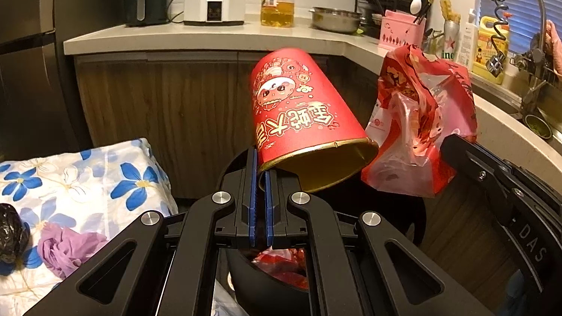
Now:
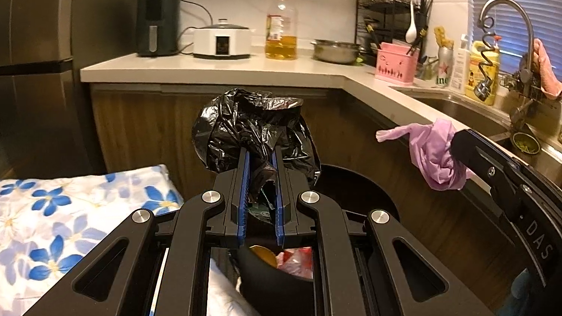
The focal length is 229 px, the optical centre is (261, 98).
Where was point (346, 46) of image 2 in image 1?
[346, 15]
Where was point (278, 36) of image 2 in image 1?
[275, 2]
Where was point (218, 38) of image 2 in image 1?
[209, 3]
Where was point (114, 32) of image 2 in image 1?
[101, 3]
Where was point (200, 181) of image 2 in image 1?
[191, 158]
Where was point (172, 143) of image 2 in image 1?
[160, 116]
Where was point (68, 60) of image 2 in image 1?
[50, 33]
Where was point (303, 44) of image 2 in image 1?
[301, 13]
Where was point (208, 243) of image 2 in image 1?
on the gripper
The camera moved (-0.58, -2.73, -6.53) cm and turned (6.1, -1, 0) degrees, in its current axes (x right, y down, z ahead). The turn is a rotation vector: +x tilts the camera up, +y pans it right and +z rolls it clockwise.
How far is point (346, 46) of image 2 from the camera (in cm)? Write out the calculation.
Same point in image 1: (346, 15)
Lens distortion: too large to triangulate
Depth by eye ≈ 105.9 cm
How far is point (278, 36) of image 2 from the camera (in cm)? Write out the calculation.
Same point in image 1: (275, 2)
Lens distortion: too large to triangulate
Depth by eye ≈ 104.3 cm
